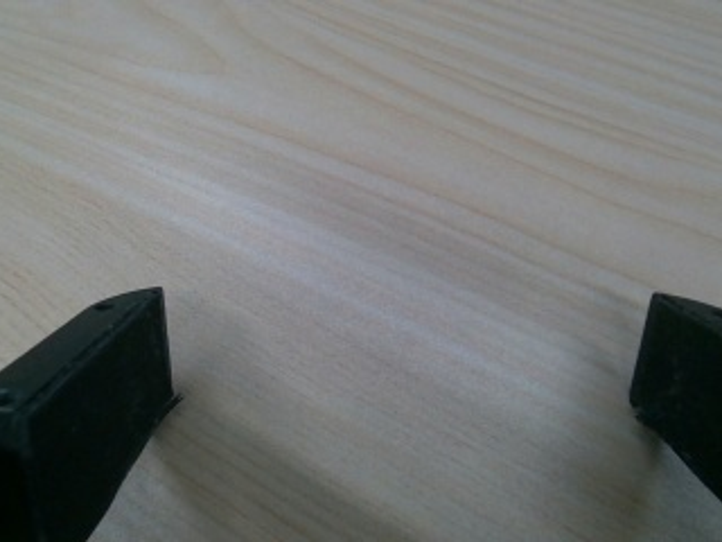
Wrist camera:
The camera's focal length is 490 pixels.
In this image, the depth of point (709, 242) is roughly 4.5 inches.
In the real scene, point (553, 272) and point (562, 407) are separated by 1.2 inches, point to point.
Along the camera's viewing axis, point (215, 269) is 4.3 inches out.
Measured in 3D, the distance from point (709, 242) to point (522, 68) is 2.7 inches.
The distance from the camera to point (283, 116) is 5.2 inches.
In camera coordinates, point (562, 407) has a depth of 3.8 inches.
A straight line from point (283, 116) to point (215, 269) would be 1.9 inches long.
